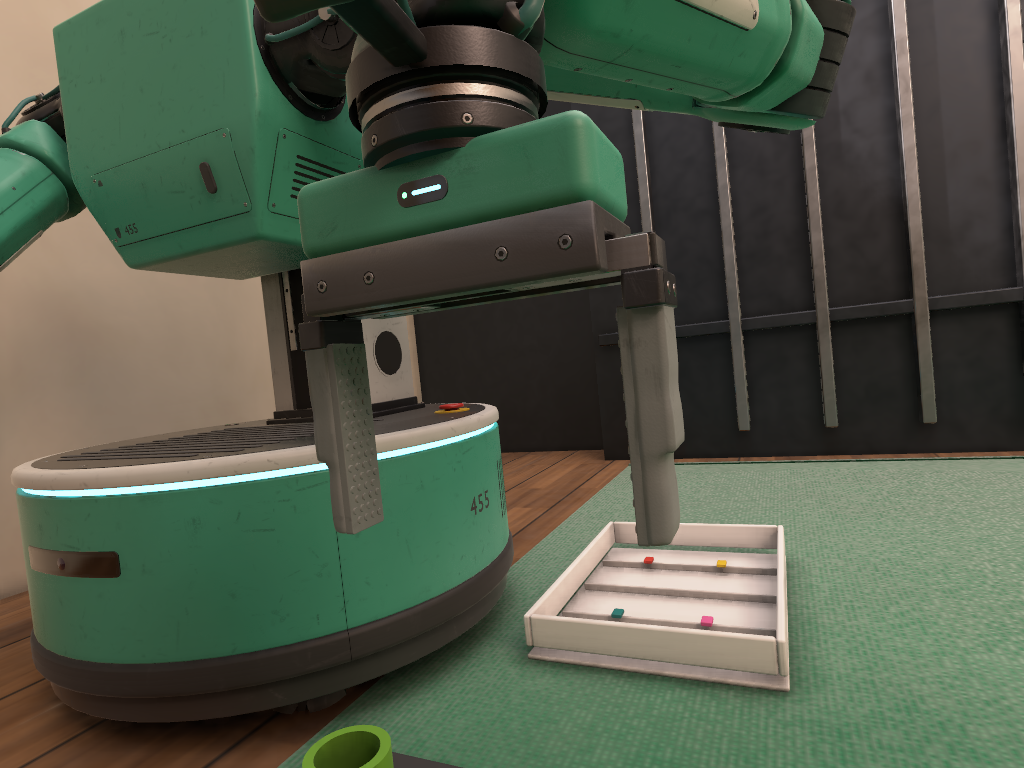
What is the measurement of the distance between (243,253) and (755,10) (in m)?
0.599

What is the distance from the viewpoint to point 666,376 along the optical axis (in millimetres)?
176

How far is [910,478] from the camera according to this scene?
1.234 metres

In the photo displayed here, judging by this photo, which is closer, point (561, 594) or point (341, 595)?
point (341, 595)

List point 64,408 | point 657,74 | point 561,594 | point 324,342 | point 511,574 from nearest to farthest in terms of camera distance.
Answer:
point 324,342 < point 657,74 < point 561,594 < point 511,574 < point 64,408

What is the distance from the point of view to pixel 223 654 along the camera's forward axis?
1.720ft

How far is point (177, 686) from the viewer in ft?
1.705

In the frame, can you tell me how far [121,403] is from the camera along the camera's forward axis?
4.143 feet

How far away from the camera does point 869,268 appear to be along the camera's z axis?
1.492 metres

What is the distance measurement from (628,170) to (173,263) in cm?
133.7

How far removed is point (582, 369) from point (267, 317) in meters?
1.298

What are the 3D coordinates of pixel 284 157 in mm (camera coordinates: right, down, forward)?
(-245, -244, 636)

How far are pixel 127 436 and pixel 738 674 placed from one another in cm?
127.0

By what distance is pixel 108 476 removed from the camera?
0.519m

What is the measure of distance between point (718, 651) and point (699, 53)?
1.649 ft

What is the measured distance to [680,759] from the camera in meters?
0.464

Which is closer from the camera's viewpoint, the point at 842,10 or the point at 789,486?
the point at 842,10

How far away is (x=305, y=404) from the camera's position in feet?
2.850

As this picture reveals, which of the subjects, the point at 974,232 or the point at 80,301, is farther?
the point at 974,232

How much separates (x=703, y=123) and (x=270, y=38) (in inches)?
53.09

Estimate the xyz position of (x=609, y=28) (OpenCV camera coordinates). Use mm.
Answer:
(42, -152, 252)

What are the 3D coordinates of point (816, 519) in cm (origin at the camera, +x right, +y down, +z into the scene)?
(52.9, 23.5, 102.5)

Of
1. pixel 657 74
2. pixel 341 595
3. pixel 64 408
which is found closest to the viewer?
pixel 657 74
